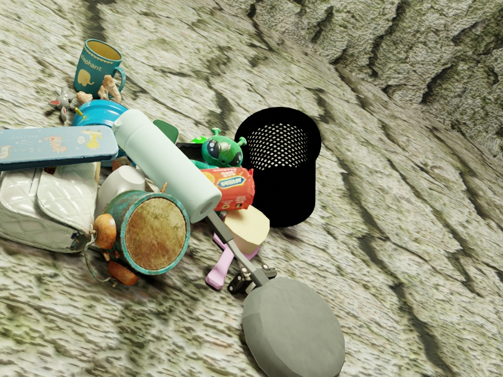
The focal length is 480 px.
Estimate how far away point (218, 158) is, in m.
0.897
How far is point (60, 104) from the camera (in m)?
0.930
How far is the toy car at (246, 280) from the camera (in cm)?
78.6
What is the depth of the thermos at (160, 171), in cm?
74.7
